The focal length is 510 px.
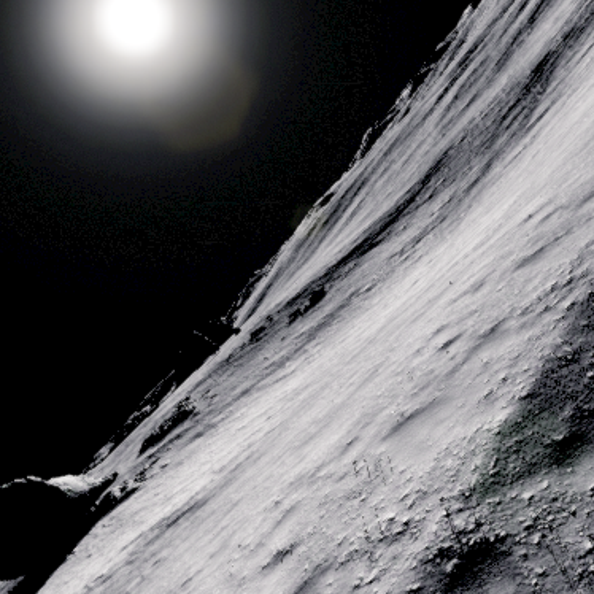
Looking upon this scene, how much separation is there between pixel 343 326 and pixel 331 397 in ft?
58.1

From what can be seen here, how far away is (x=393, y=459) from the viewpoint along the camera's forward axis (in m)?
6.50

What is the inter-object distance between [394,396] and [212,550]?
4.50 meters

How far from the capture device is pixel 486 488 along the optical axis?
15.3ft

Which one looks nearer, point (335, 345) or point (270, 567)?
point (270, 567)

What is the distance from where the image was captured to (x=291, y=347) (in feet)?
124

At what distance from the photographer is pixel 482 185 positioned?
3191 centimetres

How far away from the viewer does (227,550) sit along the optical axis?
28.9ft

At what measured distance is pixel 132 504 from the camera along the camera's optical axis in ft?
91.0

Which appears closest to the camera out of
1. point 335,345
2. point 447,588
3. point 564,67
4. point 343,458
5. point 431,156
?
point 447,588

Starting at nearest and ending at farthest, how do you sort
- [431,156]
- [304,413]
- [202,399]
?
[304,413]
[202,399]
[431,156]

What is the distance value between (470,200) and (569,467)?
29.2 metres

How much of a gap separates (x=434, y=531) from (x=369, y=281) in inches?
1318

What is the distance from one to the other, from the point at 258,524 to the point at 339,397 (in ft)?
13.5

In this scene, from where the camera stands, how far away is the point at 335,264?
5347cm

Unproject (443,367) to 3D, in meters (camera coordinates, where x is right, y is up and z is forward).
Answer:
(2.35, -1.10, 7.80)

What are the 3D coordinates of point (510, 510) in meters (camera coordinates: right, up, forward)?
(1.87, -1.84, 4.29)

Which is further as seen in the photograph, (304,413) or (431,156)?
(431,156)

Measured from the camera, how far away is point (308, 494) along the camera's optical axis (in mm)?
7751

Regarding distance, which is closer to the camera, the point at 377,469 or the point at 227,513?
the point at 377,469

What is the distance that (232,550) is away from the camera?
8568mm

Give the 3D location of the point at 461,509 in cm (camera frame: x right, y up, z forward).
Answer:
(155, -195, 463)

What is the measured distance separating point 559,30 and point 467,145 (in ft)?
41.7
